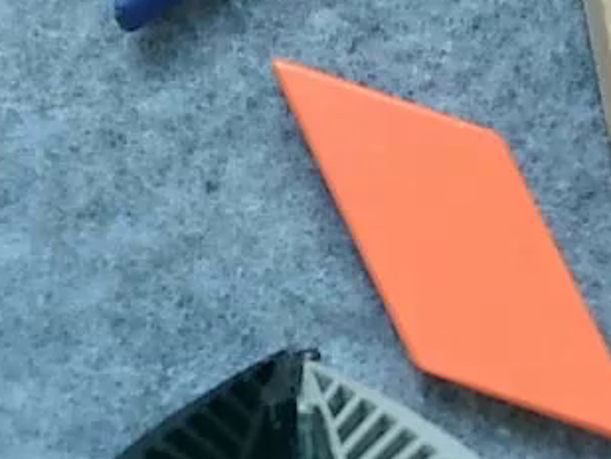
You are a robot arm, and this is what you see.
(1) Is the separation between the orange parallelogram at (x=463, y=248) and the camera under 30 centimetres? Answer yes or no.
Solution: Yes.
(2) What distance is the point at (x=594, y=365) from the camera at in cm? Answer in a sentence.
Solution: The distance from the camera to the point at (x=594, y=365) is 12 centimetres.
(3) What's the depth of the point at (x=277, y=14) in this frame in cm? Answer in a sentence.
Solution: From where the picture was taken, the point at (x=277, y=14) is about 14 centimetres away.
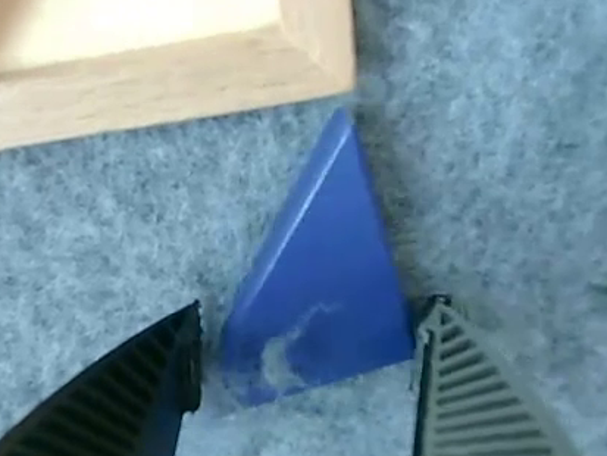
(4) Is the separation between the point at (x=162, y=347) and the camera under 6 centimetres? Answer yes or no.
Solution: No.
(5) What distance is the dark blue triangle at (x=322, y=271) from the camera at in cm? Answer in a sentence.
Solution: The distance from the camera to the dark blue triangle at (x=322, y=271) is 11 centimetres.
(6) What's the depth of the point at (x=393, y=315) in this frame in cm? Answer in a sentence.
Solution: From where the picture was taken, the point at (x=393, y=315) is about 12 centimetres away.
